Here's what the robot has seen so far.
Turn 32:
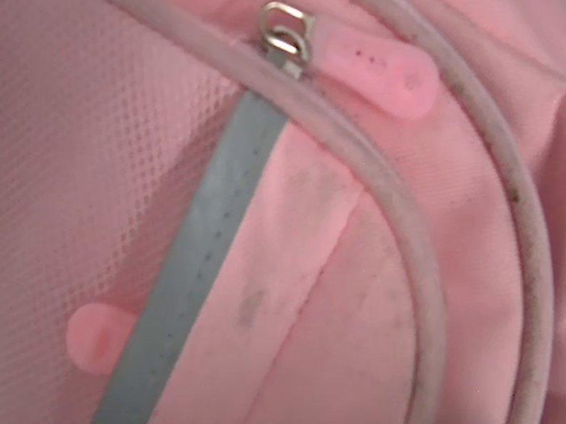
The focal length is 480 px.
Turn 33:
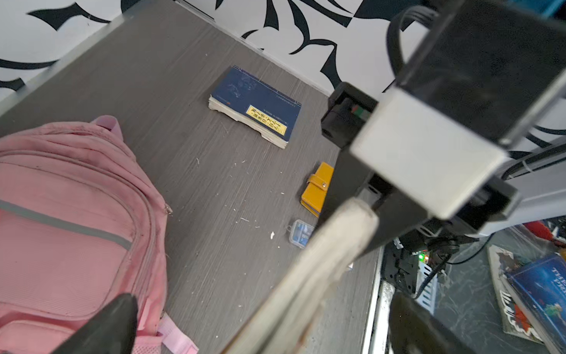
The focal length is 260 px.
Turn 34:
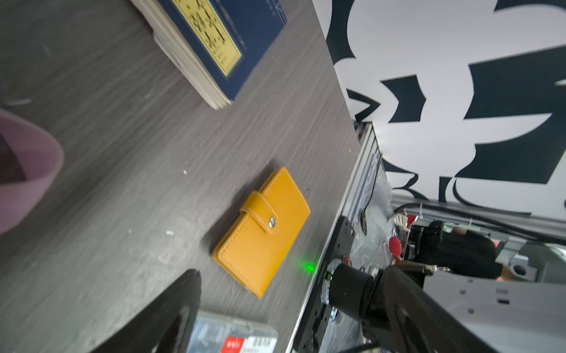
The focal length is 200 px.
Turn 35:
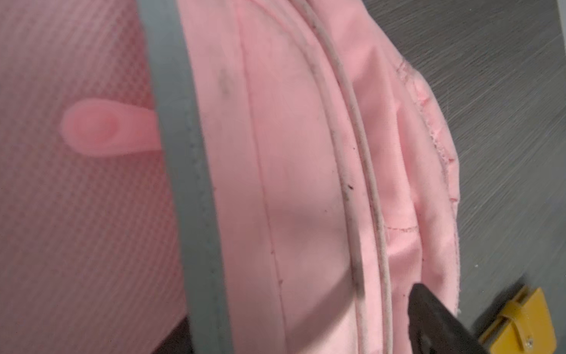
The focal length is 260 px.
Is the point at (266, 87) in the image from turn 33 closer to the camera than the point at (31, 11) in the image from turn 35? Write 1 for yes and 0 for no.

0

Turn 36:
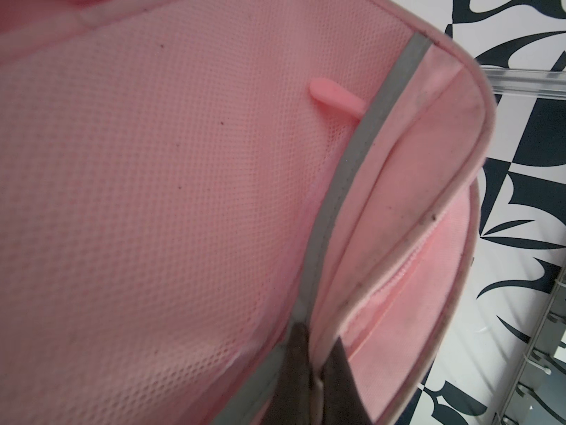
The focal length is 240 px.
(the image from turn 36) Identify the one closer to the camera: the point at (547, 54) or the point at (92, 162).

point at (92, 162)

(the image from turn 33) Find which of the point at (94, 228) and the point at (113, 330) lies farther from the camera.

point at (94, 228)

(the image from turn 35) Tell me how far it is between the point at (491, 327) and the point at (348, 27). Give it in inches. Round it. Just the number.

12

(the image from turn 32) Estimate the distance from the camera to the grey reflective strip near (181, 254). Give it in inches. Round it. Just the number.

4

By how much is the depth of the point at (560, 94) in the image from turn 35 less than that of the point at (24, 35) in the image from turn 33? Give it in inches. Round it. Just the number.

5

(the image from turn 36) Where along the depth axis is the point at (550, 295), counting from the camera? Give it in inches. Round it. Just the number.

16

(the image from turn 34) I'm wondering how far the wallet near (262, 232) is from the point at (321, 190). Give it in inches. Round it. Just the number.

6

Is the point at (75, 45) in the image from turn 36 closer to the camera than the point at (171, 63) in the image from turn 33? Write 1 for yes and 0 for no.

1

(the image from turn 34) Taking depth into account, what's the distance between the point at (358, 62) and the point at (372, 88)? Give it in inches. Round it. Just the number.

2

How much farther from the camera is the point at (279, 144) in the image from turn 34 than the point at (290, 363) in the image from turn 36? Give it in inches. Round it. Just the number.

6

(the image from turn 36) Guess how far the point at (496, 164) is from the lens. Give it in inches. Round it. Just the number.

18

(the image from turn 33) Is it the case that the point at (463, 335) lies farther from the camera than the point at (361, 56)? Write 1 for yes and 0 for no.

0

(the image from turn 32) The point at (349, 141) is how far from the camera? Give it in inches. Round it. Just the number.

4

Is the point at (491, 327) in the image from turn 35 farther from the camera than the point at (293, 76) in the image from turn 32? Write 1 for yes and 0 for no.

1

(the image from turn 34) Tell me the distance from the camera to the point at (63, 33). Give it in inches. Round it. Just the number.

4

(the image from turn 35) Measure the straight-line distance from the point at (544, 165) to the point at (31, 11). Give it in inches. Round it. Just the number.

16

